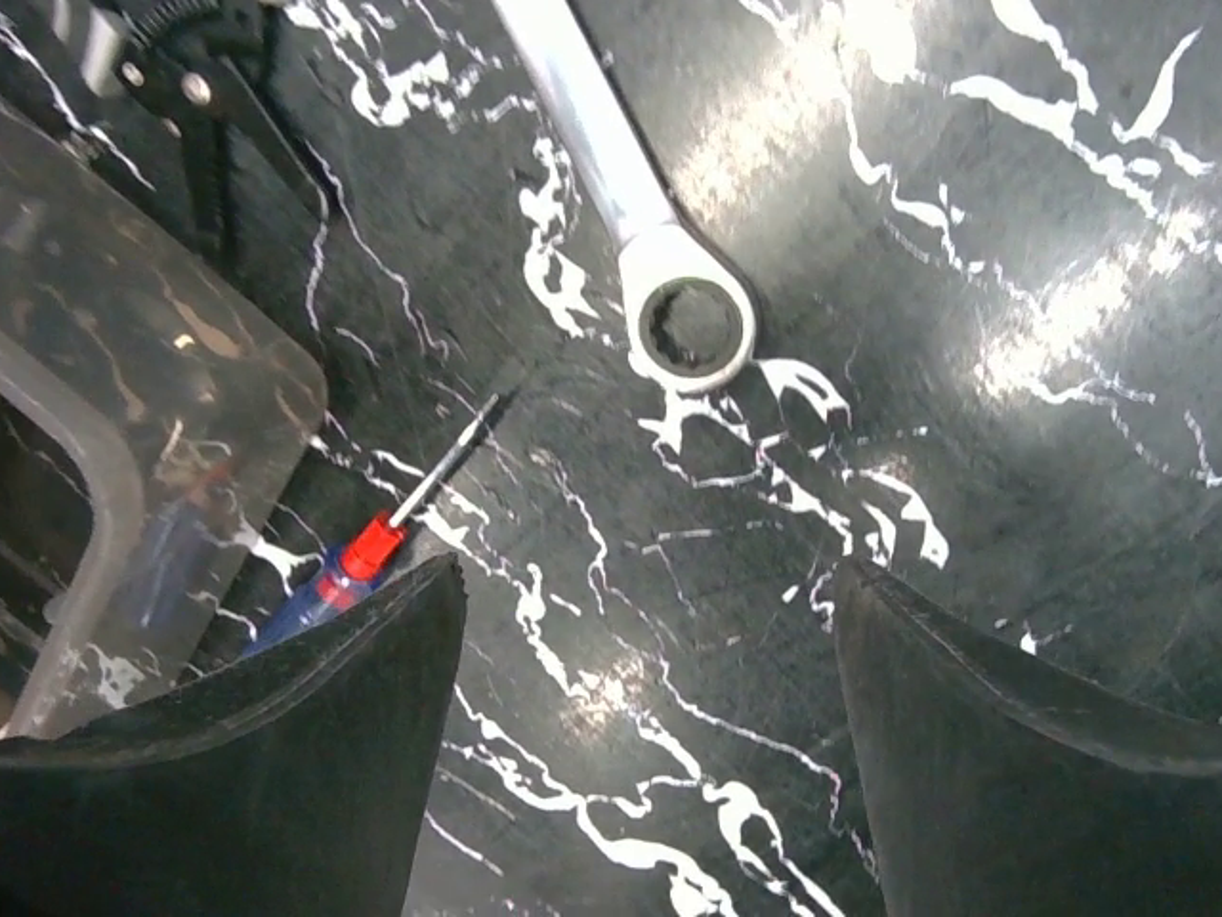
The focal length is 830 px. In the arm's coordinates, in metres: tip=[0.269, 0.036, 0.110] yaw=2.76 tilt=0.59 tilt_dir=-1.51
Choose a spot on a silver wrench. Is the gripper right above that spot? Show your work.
Silver wrench: at (663, 258)
Spot straight below the gripper: (719, 416)
Offset right in the image ≈ -0.014 m
Offset up in the image ≈ 0.045 m
Image right, in the arm's axes = (cos(yaw), sin(yaw)) = (cos(2.76), sin(2.76)) = (-0.928, 0.372)
Image up, in the arm's axes = (-sin(yaw), cos(yaw)) = (-0.372, -0.928)
Move = offset right × image right + offset up × image up = -0.014 × (-0.928, 0.372) + 0.045 × (-0.372, -0.928) = (-0.004, -0.047) m
Goal = tip + move = (0.269, 0.036) + (-0.004, -0.047) = (0.265, -0.011) m
Distance to move = √((-0.004)² + (-0.047)²) = 0.047 m
Lined up (within 0.02 m)? 0.047 ≥ 0.02, so no
